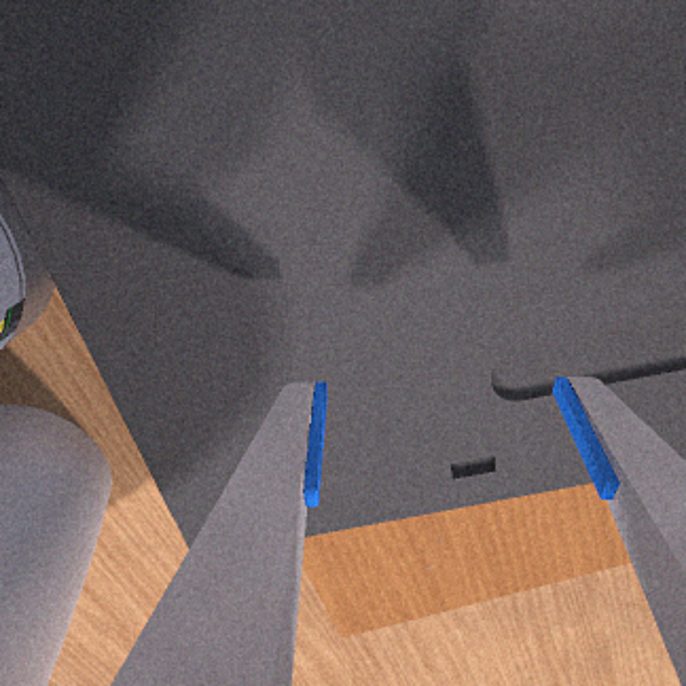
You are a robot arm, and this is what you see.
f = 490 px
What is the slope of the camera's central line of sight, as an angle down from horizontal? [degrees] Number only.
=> 63
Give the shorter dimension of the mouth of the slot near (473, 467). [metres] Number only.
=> 0.006
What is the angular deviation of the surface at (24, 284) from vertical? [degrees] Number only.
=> 1
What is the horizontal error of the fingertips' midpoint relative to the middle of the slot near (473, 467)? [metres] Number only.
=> 0.052
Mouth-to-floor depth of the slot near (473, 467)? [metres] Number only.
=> 0.003
